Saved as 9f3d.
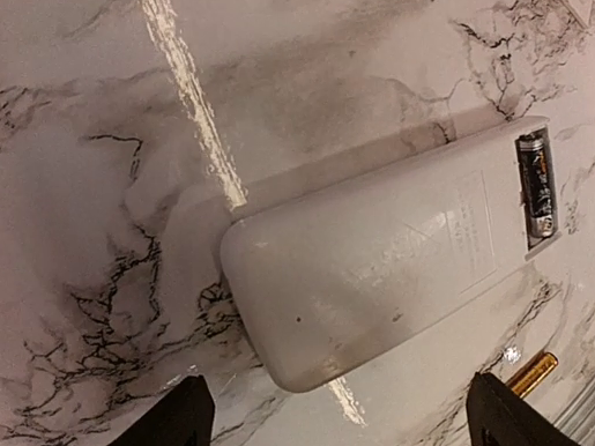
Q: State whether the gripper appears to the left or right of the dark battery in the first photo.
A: left
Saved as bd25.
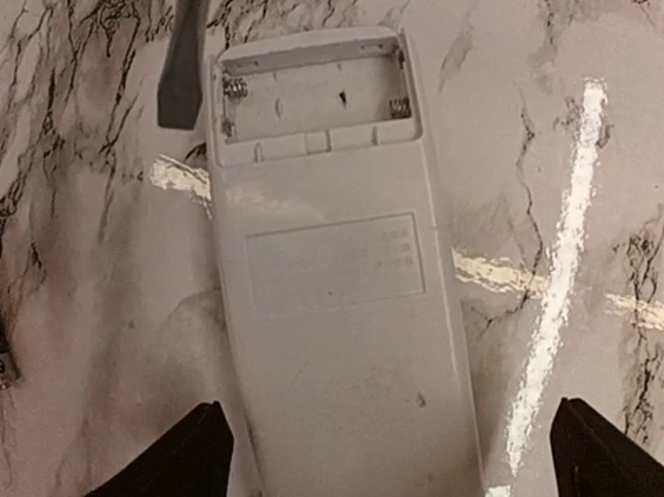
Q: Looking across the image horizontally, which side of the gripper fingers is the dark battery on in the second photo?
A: left
